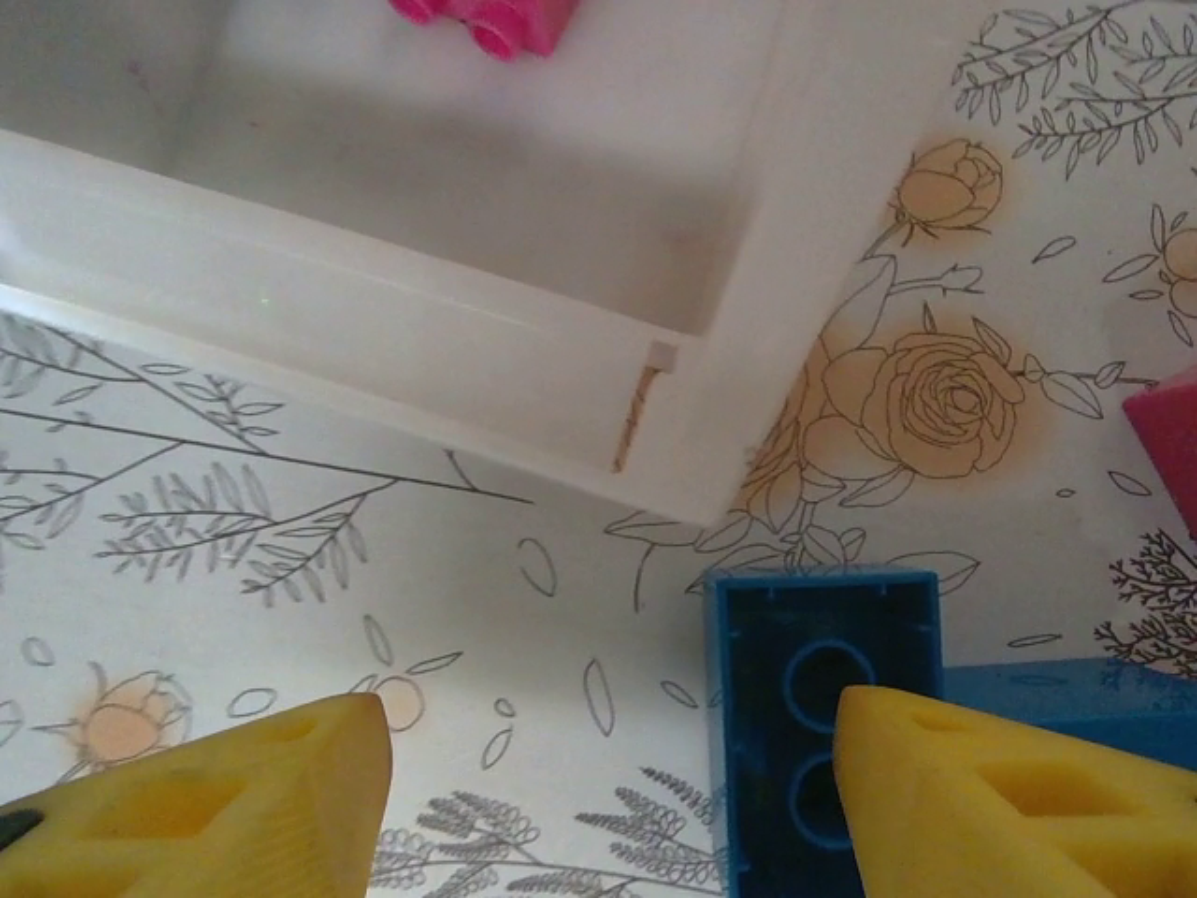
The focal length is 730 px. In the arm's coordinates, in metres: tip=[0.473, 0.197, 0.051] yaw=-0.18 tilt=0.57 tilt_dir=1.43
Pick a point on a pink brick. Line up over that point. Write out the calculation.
Pink brick: pixel (1162, 412)
Going straight down, the gripper lands at: (615, 680)
Gap right in the picture ≈ 0.092 m
Gap up in the picture ≈ 0.043 m
Picture right, in the arm's axes = (cos(yaw), sin(yaw)) = (cos(-0.18), sin(-0.18)) = (0.984, -0.179)
Picture up, in the arm's axes = (-sin(yaw), cos(yaw)) = (0.179, 0.984)
Move = gap right × picture right + gap up × picture up = 0.092 × (0.984, -0.179) + 0.043 × (0.179, 0.984) = (0.098, 0.026) m
Target = tip + move = (0.473, 0.197) + (0.098, 0.026) = (0.571, 0.223) m
Length of the move = √(0.098² + 0.026²) = 0.101 m
Lined up already (within 0.02 m)? 0.101 ≥ 0.02, so no
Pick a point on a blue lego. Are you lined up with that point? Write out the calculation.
Blue lego: pixel (792, 640)
Going straight down, the gripper lands at: (615, 680)
Gap right in the picture ≈ 0.026 m
Gap up in the picture ≈ 0.009 m
Picture right, in the arm's axes = (cos(yaw), sin(yaw)) = (cos(-0.18), sin(-0.18)) = (0.984, -0.179)
Picture up, in the arm's axes = (-sin(yaw), cos(yaw)) = (0.179, 0.984)
Move = gap right × picture right + gap up × picture up = 0.026 × (0.984, -0.179) + 0.009 × (0.179, 0.984) = (0.027, 0.004) m
Target = tip + move = (0.473, 0.197) + (0.027, 0.004) = (0.500, 0.201) m
Length of the move = √(0.027² + 0.004²) = 0.027 m
Lined up (within 0.02 m)? 0.027 ≥ 0.02, so no
